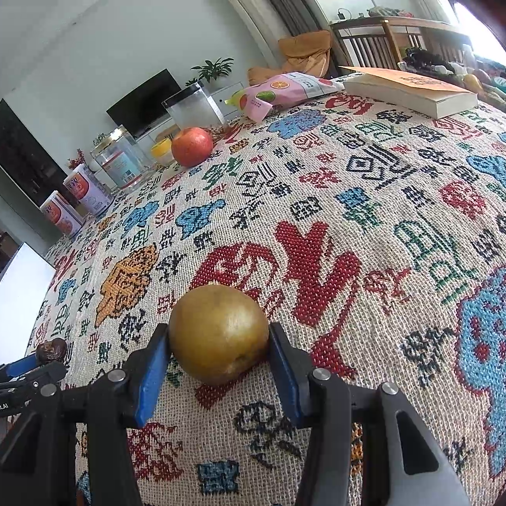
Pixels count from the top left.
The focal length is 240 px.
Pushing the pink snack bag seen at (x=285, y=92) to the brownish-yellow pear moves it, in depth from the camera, closer
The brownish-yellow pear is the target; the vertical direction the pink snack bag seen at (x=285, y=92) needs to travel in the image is down.
